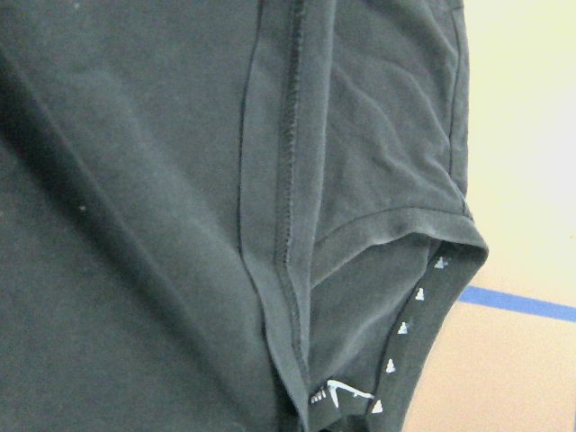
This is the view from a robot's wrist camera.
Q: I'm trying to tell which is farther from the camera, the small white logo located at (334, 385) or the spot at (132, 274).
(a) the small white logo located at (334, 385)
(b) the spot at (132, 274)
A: a
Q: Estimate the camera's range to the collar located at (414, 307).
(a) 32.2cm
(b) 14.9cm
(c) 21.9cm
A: c
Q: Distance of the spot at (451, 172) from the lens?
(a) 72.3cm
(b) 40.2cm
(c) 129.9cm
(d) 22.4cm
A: d
